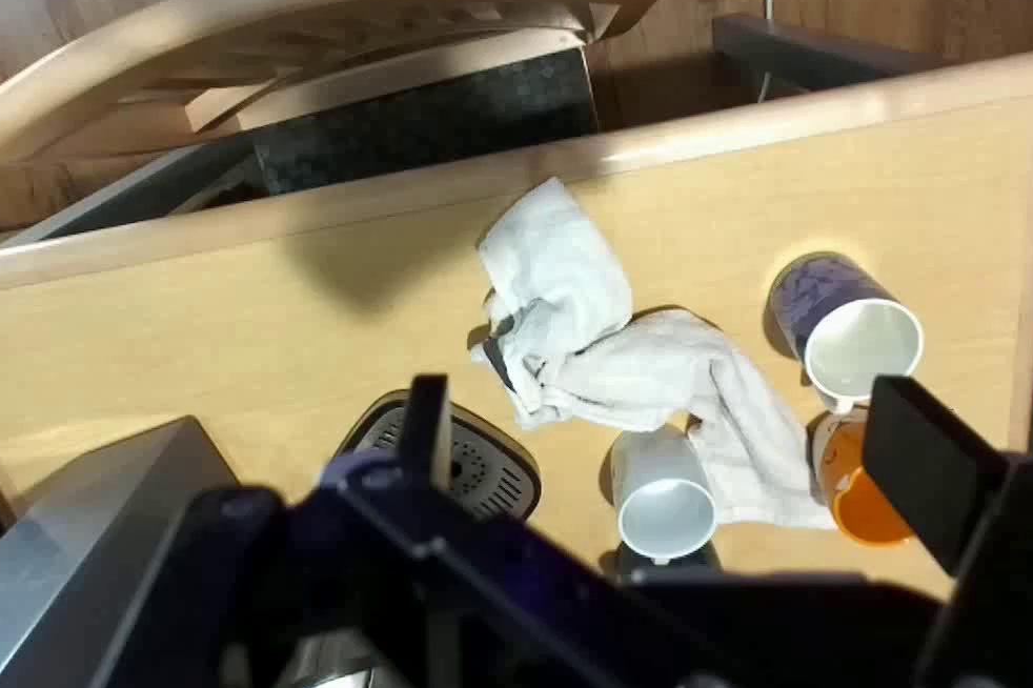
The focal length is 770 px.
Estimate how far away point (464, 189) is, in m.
0.565
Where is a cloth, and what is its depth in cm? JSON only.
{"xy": [595, 369], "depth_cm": 61.2}
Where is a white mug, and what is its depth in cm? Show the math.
Location: (661, 488)
Opposite edges: (652, 433), (673, 557)
Size in the image = √((673 − 652)² + (557 − 433)²) = 126 px
Physical size ≈ 9.9 cm
Depth = focal length × physical size ÷ size in the image = 770 × 9.9 ÷ 126 = 60.5 cm
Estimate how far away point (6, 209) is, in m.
1.481
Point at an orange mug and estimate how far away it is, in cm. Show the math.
Location: (867, 517)
Opposite edges: (830, 414), (878, 544)
Size in the image = √((878 − 830)² + (544 − 414)²) = 139 px
Physical size ≈ 10.7 cm
Depth = focal length × physical size ÷ size in the image = 770 × 10.7 ÷ 139 = 59.3 cm
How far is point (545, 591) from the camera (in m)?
0.086
